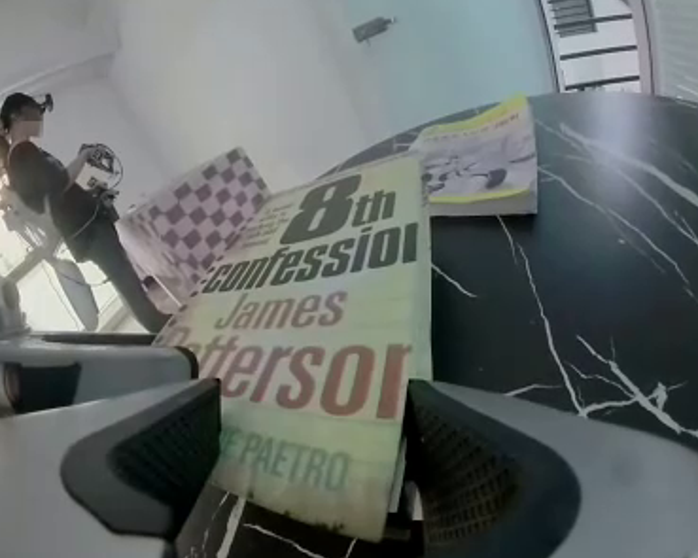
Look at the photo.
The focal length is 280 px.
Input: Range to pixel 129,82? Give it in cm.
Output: ~157.5 cm
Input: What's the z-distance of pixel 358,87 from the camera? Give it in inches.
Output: ~52.5 in
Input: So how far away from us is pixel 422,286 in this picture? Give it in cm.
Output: ~11.0 cm
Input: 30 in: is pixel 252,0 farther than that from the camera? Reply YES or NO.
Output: YES
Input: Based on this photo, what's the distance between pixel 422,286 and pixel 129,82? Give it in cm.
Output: ~277.2 cm
